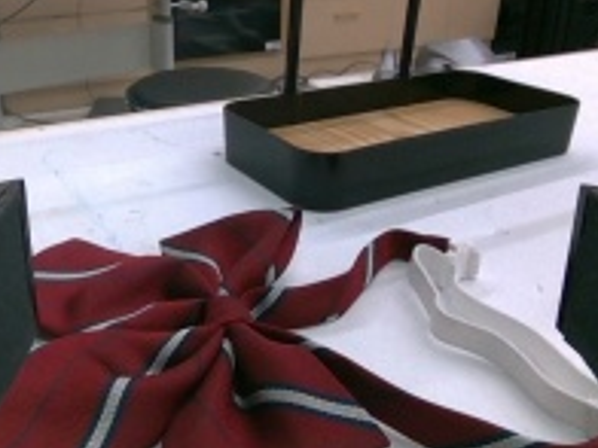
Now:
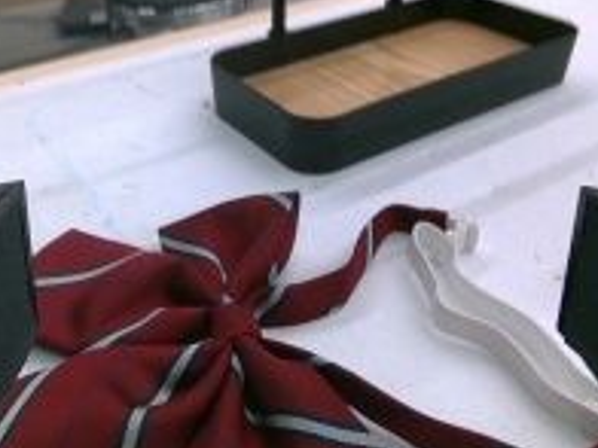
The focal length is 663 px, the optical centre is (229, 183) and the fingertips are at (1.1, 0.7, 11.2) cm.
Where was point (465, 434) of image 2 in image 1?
[461, 418]
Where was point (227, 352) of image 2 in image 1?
[219, 336]
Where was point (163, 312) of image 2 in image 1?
[157, 305]
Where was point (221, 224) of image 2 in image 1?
[221, 233]
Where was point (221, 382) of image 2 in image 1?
[210, 360]
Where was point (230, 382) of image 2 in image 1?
[220, 361]
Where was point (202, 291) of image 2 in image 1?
[199, 286]
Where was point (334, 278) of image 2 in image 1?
[333, 286]
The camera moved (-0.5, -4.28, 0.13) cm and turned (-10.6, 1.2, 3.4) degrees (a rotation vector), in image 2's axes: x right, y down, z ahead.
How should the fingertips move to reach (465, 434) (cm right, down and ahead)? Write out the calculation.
Same point in image 1: (461, 418)
Lens distortion: small
Without the rotation = (461, 418) rotated by (10.6, -1.2, -3.4) degrees = (445, 273)
Shift in y = 273 − 434 = -161 px
Pixels from centre = 273 − 183 = 90 px
Depth = (focal length × move down − pixels from centre × move ahead) ÷ shift = (663 × (-4.28) − 90 × 0.13) ÷ (-161) = (-2837.64 − 11.7) ÷ (-161) = -2849.34 ÷ (-161) = 17.7 cm
Right of the camera = (x − centre x) × depth ÷ focal length = (465 − 229) × 17.7 ÷ 663 = 6.3 cm
Down from the camera = (y − centre y) × depth ÷ focal length = (434 − 183) × 17.7 ÷ 663 = 6.7 cm
Offset = (right, down, depth) − fingertips = (6.3, 6.7, 17.7) − (1.1, 0.7, 11.2) = (5.2, 6.0, 6.5) cm
Between the fingers? no
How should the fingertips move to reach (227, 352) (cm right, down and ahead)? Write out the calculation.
Same point in image 1: (219, 336)
Lens distortion: small
Without the rotation = (219, 336) rotated by (10.6, -1.2, -3.4) degrees = (211, 212)
Shift in y = 212 − 352 = -140 px
Pixels from centre = 212 − 183 = 29 px
Depth = (focal length × move down − pixels from centre × move ahead) ÷ shift = (663 × (-4.28) − 29 × 0.13) ÷ (-140) = (-2837.64 − 3.77) ÷ (-140) = -2841.41 ÷ (-140) = 20.3 cm
Right of the camera = (x − centre x) × depth ÷ focal length = (227 − 229) × 20.3 ÷ 663 = -0.1 cm
Down from the camera = (y − centre y) × depth ÷ focal length = (352 − 183) × 20.3 ÷ 663 = 5.2 cm
Offset = (right, down, depth) − fingertips = (-0.1, 5.2, 20.3) − (1.1, 0.7, 11.2) = (-1.2, 4.5, 9.1) cm
Between the fingers? no
